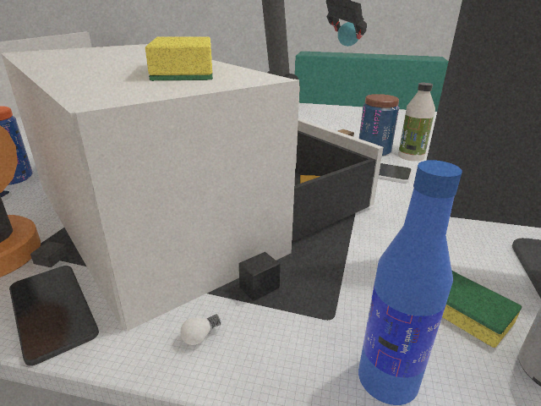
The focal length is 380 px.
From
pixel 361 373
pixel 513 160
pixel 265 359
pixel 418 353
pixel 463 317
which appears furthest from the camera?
pixel 513 160

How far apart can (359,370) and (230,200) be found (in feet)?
0.76

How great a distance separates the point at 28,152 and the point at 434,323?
0.97 meters

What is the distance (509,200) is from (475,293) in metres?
0.13

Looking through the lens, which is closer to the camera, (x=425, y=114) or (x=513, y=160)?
(x=513, y=160)

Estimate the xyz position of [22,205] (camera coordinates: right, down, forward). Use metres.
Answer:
(-0.453, 0.004, 0.689)

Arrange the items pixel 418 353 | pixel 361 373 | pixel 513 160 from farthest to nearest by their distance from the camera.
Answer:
pixel 513 160 → pixel 361 373 → pixel 418 353

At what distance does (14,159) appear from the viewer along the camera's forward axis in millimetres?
509

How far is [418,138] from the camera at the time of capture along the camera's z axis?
871mm

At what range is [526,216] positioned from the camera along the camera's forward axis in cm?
49.2

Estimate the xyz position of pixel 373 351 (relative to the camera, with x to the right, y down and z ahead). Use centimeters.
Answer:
(9.4, 13.6, 34.6)

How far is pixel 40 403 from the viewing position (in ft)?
3.36

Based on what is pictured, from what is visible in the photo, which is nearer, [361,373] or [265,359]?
[361,373]

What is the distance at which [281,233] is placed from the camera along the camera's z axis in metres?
0.54

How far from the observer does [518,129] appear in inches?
17.56

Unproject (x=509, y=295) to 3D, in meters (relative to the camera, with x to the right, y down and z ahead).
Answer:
(0.312, 0.121, 0.493)

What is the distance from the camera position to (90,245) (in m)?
0.45

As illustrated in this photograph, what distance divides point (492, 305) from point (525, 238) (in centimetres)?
22.1

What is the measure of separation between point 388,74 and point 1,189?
5.915 ft

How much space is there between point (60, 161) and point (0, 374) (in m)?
0.24

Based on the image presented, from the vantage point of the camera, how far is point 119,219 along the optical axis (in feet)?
1.23

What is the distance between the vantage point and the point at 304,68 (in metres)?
1.97
